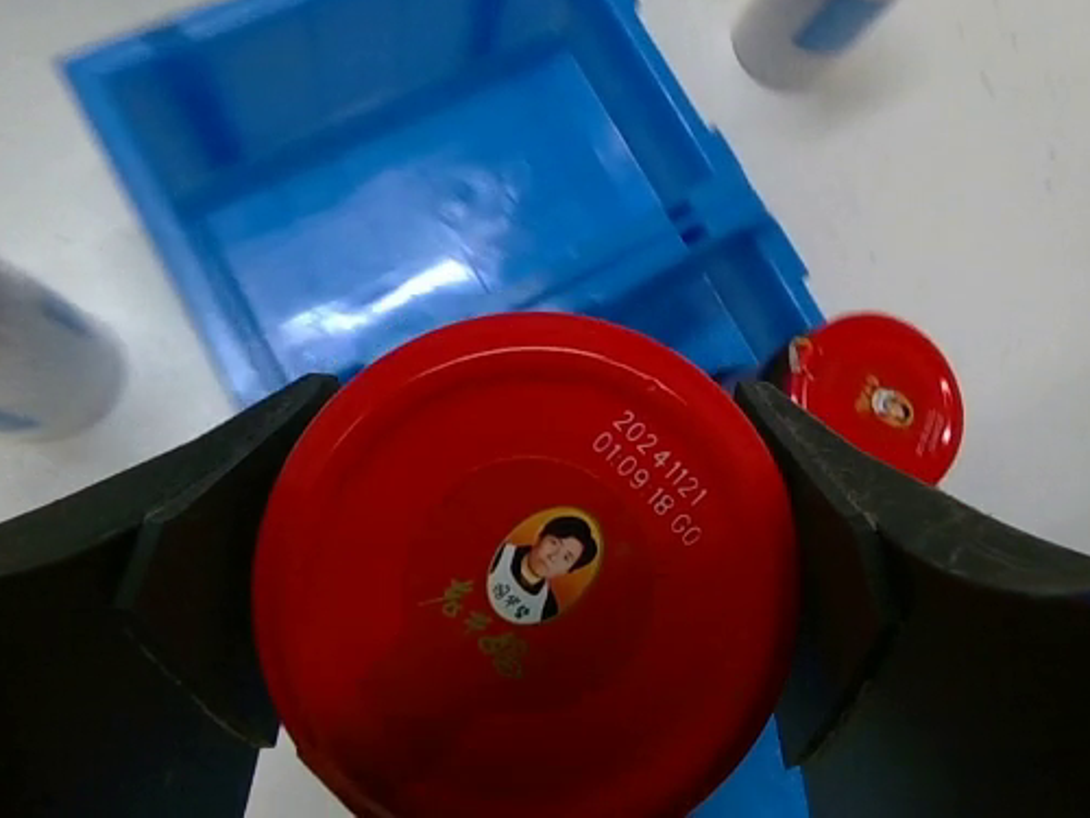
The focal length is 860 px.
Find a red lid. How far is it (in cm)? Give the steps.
Position in the image: (526, 579)
Edge pixels: (256, 566), (796, 566)
Size in the image = 796 - 256 = 540 px
True size ≈ 6.3 cm
Distance from the camera = focal length × true size / size in the image = 860 × 6.3 / 540 = 10.0 cm
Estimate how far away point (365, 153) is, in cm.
42.0
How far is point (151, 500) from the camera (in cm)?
9.0
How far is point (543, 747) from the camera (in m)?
0.096
